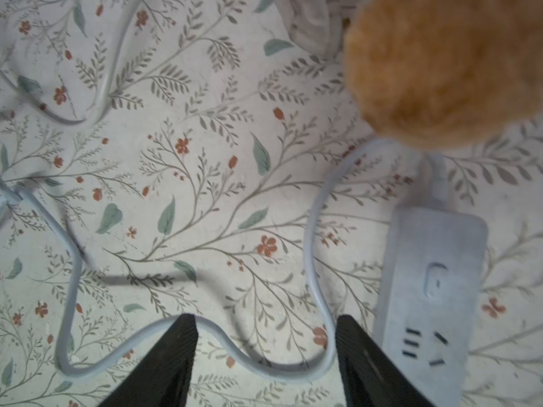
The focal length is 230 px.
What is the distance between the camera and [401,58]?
0.07m

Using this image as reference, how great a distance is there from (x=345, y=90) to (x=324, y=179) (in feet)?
0.21

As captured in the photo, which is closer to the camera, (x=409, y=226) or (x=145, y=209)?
(x=409, y=226)

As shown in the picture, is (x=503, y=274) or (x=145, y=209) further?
(x=145, y=209)

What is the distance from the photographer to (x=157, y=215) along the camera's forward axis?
19.9 centimetres

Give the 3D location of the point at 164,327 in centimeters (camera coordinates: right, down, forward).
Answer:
(-8.9, 9.6, 18.8)

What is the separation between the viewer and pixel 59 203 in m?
0.22

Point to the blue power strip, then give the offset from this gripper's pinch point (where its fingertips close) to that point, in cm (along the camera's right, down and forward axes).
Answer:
(435, 281), offset (9.8, -0.7, 4.1)

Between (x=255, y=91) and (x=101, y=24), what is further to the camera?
(x=101, y=24)

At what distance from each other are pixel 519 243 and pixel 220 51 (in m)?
0.25

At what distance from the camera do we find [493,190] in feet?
0.50

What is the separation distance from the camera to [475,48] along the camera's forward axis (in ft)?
0.21

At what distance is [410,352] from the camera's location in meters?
0.14

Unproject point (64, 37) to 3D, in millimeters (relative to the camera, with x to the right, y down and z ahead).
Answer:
(-203, -152, 214)

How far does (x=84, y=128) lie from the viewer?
0.21 metres

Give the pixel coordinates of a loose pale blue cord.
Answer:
[308,247]

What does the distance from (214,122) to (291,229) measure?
0.338ft

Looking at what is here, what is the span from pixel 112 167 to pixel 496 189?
30.0 centimetres

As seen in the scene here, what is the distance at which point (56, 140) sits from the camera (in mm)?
218
